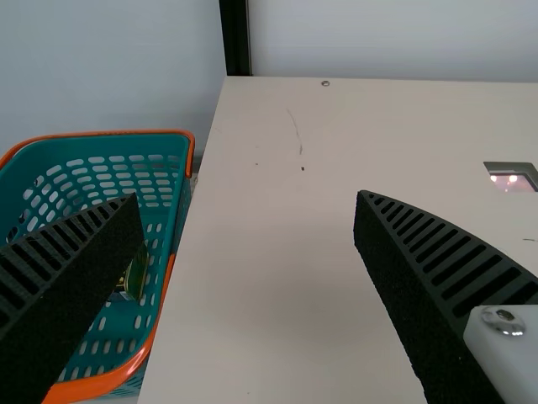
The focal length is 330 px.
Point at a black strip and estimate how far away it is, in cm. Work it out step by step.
Position in the image: (232, 52)
Opposite edges: (223, 38), (248, 37)
Span in pixels = √((248 − 223)² + (38 − 37)²) = 25 px
True span ≈ 4.0 cm
Distance = focal length × true span ÷ span in pixels = 330 × 4.0 ÷ 25 = 52.8 cm
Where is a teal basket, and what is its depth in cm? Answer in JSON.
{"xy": [55, 177], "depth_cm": 54.4}
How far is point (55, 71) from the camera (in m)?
0.613
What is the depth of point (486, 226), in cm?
35.2
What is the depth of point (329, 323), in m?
0.284
